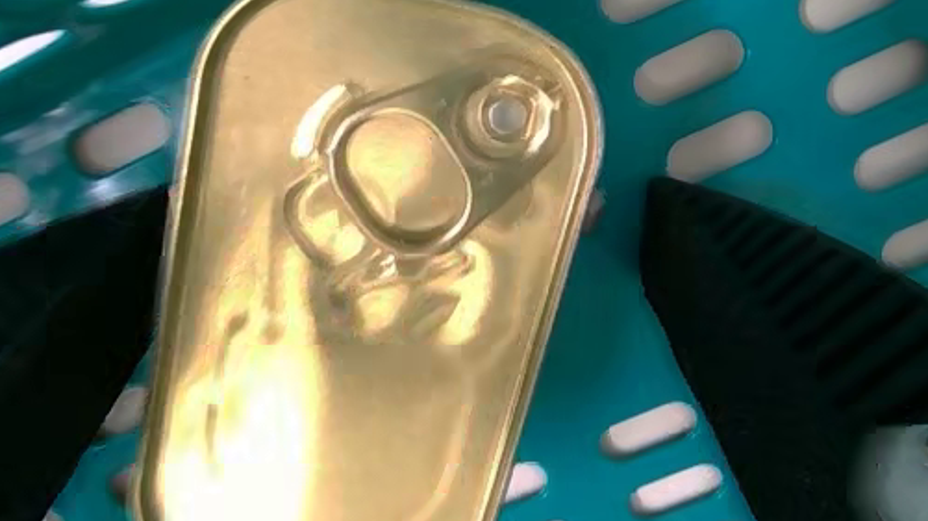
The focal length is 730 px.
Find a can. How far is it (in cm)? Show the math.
Position in the image: (393, 145)
Edges: (166, 259), (542, 351)
Size in the image = sqrt((542 - 166)**2 + (351 - 259)**2) = 387 px
Actual size ~ 5.8 cm
Distance from the camera = focal length * actual size / size in the image = 730 * 5.8 / 387 = 10.9 cm
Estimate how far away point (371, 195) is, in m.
0.10
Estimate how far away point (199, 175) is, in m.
0.11
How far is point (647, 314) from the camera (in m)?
0.16
